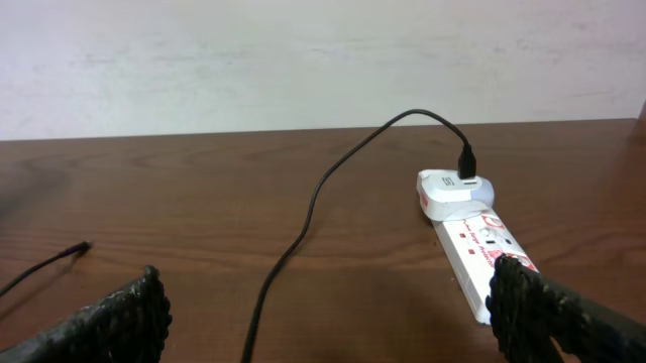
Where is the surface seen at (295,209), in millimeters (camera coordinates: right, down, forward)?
(-31, 36, 409)

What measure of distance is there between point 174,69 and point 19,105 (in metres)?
0.32

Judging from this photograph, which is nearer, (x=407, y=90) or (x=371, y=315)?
(x=371, y=315)

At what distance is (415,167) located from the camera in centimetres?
47.9

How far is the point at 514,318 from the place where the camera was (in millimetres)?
85

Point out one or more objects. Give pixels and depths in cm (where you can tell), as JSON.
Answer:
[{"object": "cable", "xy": [318, 190]}, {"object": "socket", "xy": [474, 242], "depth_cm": 30.3}]

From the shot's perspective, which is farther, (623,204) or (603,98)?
(603,98)

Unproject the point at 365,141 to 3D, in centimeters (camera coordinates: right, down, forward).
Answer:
(7.6, -6.4, 54.5)

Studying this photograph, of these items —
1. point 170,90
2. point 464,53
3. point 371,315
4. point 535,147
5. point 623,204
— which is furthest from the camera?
point 170,90

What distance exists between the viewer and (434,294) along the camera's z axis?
28.8 centimetres

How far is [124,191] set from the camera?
0.47 meters

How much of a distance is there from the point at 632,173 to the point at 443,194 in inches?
12.46

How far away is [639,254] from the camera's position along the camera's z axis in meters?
0.32

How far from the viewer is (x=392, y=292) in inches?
11.54

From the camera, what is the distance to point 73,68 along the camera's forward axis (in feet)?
1.89

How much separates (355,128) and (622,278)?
423 millimetres

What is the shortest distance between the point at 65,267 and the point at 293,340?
0.26 m

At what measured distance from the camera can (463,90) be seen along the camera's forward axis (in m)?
0.58
